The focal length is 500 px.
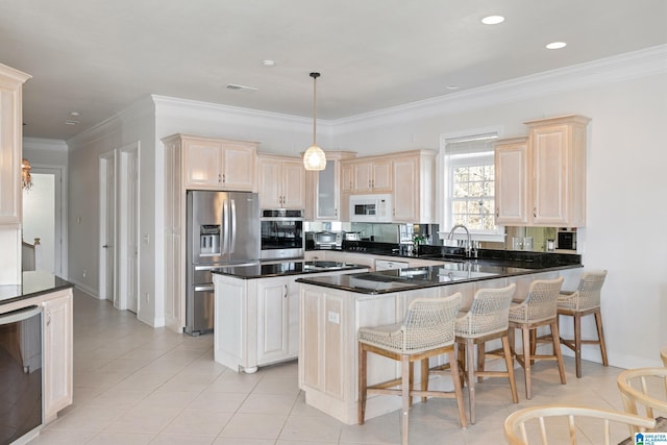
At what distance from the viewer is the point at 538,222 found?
5027 mm

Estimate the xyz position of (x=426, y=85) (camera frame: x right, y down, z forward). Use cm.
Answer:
(105, -154, 568)

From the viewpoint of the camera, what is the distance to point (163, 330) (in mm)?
6160

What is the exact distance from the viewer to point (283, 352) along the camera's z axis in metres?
4.65

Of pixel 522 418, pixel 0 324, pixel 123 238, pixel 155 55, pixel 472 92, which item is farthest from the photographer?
pixel 123 238

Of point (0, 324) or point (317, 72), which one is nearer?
point (0, 324)

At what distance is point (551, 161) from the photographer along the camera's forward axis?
4.90m

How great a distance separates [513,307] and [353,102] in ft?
11.6

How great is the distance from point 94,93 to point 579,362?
5.98 meters

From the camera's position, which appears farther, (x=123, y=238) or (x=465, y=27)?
(x=123, y=238)

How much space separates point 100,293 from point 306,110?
464 centimetres

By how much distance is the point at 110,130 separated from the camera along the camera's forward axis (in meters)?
7.78

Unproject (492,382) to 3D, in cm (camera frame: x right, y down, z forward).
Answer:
(135, 136, 428)

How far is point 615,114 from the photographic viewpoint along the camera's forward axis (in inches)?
189

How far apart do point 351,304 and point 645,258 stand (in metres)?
2.99

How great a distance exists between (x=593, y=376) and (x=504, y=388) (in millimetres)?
946

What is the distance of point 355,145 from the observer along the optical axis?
7.61m

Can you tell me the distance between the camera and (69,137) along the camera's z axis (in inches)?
371

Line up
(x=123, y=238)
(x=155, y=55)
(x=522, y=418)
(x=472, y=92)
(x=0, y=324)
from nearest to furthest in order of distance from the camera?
1. (x=522, y=418)
2. (x=0, y=324)
3. (x=155, y=55)
4. (x=472, y=92)
5. (x=123, y=238)

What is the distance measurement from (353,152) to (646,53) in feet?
12.8

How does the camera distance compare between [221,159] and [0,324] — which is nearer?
[0,324]

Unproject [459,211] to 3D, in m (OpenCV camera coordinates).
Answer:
(1.56, -0.14, 6.25)

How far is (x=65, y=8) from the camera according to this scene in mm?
3562
